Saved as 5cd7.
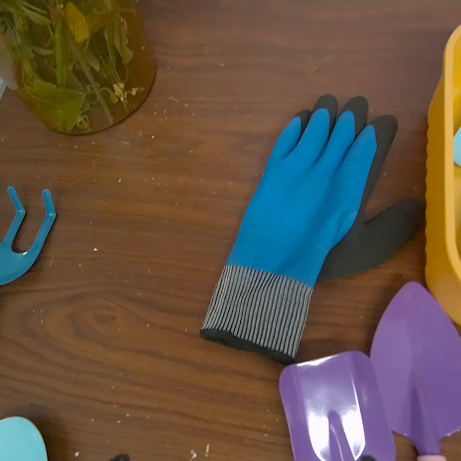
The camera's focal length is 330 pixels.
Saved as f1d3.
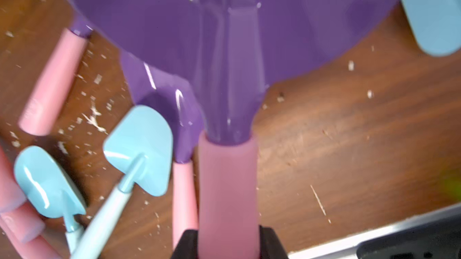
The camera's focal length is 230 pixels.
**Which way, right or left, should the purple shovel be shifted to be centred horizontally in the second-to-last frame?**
left

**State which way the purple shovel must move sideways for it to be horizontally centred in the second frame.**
right

